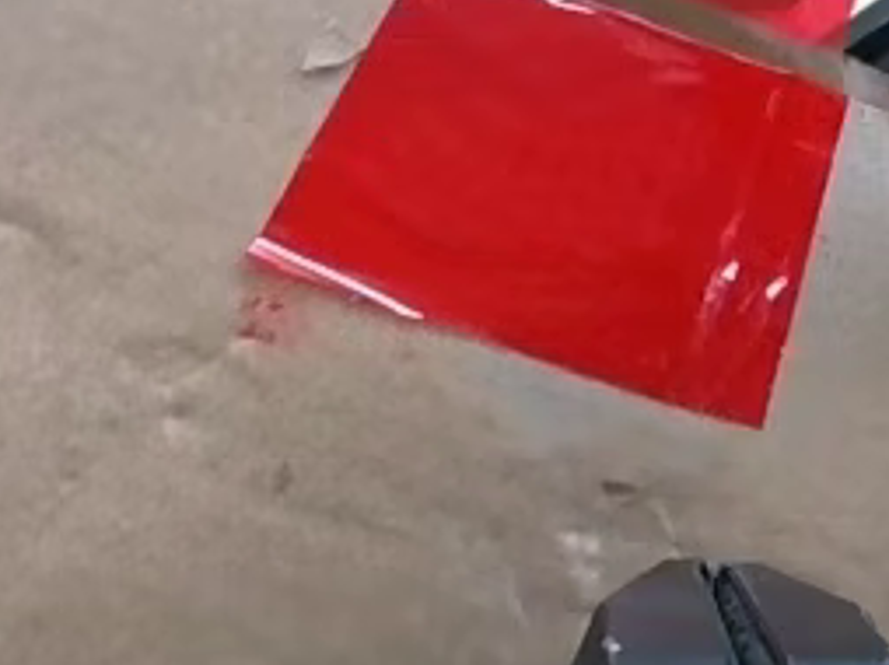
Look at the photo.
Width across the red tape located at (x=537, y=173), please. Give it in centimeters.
4.5

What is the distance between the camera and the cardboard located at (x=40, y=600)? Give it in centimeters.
9.7

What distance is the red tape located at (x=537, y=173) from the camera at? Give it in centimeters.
12.6

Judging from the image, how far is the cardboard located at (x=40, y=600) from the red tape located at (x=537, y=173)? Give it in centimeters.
5.8

